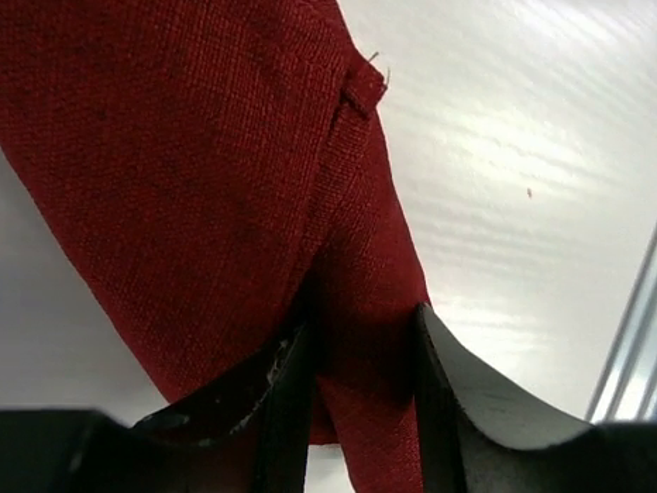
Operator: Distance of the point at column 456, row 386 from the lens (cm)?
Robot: ~8.9 centimeters
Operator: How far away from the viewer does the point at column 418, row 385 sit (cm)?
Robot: ~12.8 centimeters
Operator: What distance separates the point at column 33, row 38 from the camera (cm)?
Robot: ~9.5 centimeters
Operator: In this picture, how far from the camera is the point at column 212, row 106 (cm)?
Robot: ~10.5 centimeters
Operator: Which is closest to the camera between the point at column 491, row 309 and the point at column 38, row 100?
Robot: the point at column 38, row 100
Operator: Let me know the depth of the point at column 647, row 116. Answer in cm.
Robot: ~22.1 centimeters
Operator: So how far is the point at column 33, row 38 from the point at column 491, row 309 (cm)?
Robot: ~16.4 centimeters
